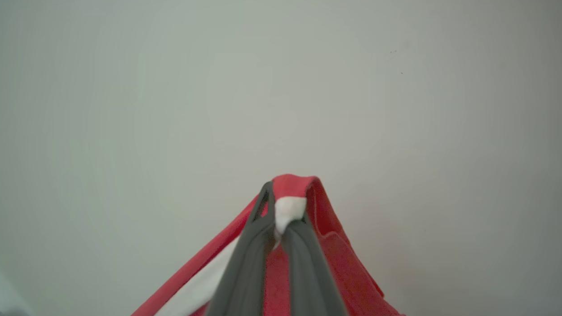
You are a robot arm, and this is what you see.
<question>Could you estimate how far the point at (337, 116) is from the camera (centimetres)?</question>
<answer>25.6 centimetres</answer>
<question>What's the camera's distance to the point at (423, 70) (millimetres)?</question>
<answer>218 millimetres</answer>
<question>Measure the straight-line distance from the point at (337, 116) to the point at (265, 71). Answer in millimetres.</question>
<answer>108 millimetres</answer>
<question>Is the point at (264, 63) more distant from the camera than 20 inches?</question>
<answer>no</answer>
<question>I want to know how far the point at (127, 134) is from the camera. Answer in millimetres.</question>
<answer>437 millimetres</answer>
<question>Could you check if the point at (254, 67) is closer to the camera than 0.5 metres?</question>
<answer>yes</answer>
